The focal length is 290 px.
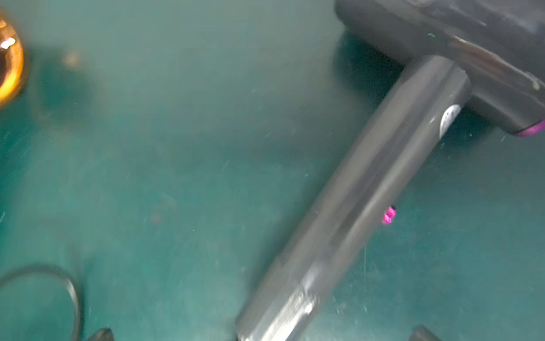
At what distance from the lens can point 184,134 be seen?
0.685 feet

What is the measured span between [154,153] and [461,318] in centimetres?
21.6

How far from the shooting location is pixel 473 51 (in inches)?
5.27

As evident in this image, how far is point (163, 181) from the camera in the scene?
8.14 inches

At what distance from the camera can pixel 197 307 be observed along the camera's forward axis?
0.632 feet

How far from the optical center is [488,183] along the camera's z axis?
0.584ft

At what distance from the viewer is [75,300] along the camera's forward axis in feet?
0.67

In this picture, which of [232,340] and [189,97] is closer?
[232,340]

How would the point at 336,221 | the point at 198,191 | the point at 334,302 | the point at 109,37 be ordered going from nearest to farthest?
1. the point at 336,221
2. the point at 334,302
3. the point at 198,191
4. the point at 109,37

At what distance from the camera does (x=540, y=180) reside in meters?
0.17

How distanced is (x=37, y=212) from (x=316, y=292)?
0.22m

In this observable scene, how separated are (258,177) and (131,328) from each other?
0.432 feet

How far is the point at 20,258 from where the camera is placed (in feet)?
0.71

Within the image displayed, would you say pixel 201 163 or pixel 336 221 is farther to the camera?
pixel 201 163

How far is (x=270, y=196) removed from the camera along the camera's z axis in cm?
19.5

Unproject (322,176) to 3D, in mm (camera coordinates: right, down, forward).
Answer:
(32, 4, 192)

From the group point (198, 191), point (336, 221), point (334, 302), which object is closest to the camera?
point (336, 221)

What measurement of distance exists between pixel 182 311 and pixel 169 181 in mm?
83

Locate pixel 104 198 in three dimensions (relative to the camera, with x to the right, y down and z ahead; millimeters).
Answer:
(-125, 20, 212)

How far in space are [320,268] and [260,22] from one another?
160 millimetres

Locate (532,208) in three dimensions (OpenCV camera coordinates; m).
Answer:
(0.146, 0.020, 0.173)

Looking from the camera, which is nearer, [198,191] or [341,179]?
[341,179]

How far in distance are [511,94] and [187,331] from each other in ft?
0.70
